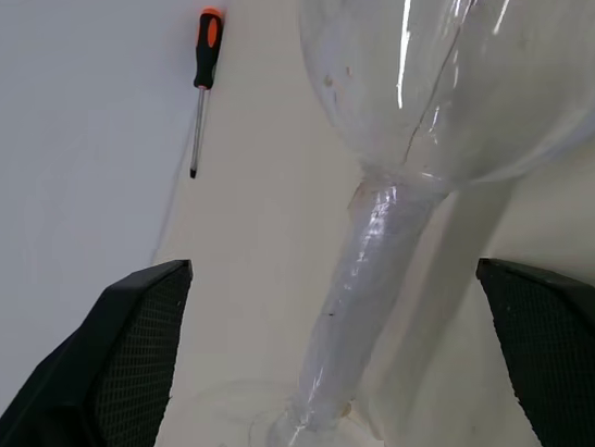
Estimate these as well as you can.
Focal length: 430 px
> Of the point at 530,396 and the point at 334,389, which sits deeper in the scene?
the point at 334,389
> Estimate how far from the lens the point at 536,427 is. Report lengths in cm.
8.0 cm
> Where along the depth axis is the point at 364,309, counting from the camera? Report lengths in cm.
11.0 cm
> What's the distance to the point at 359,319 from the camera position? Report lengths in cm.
11.1 cm
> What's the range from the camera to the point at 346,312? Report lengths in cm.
11.0 cm
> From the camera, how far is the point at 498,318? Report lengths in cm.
9.4 cm
